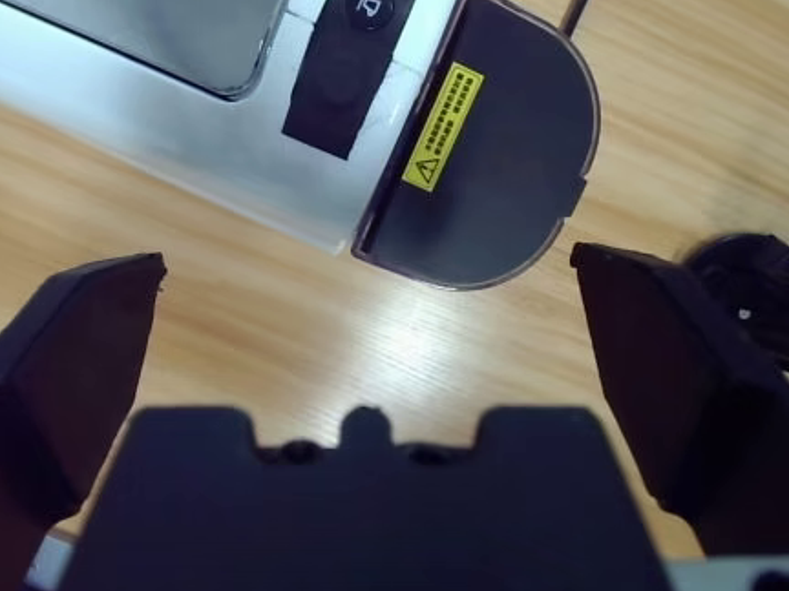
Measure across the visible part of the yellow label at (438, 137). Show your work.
Actual size ≈ 4.6 cm
Edges: (416, 187), (469, 68)
Size in pixels = √((469 - 416)² + (187 - 68)²) = 130 px
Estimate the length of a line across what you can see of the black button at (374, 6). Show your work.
Actual size ≈ 1.2 cm
Edges: (346, 6), (393, 6)
Size in pixels = 393 - 346 = 47 px
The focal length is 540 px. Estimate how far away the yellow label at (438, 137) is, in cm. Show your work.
Distance = focal length × actual size / size in pixels = 540 × 4.6 / 130 = 19.1 cm
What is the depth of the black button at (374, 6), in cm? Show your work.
Distance = focal length × actual size / size in pixels = 540 × 1.2 / 47 = 13.8 cm
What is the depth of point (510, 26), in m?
0.193
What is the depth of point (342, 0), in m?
0.139
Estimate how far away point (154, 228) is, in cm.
35.9
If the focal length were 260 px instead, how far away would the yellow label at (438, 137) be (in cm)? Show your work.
Distance = focal length × actual size / size in pixels = 260 × 4.6 / 130 = 9.2 cm
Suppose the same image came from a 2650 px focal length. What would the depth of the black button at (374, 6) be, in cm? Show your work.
Distance = focal length × actual size / size in pixels = 2650 × 1.2 / 47 = 67.7 cm
